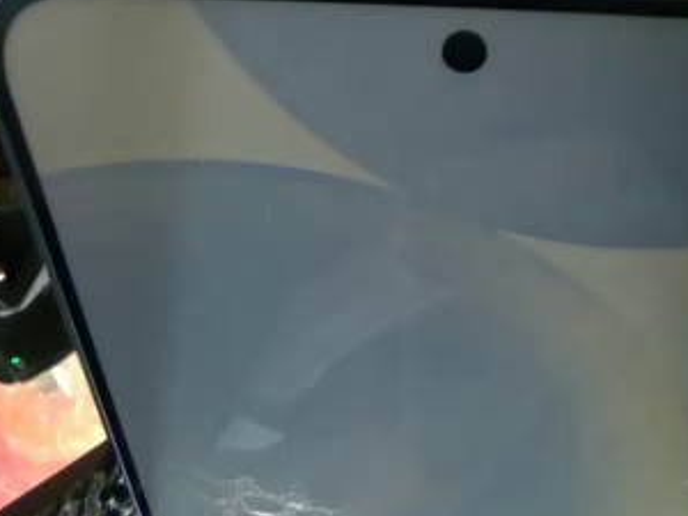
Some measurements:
closer: point (489,507) or point (567,170):
Point (567,170)
point (622,455) distance from lens:
0.08 m
farther object (point (223,507) | point (423,30)):
Point (223,507)
range to point (517,56):
0.06 m
point (501,131) depth (from camera):
0.06 m
Euclidean point (501,131)–point (223,507):
0.06 m
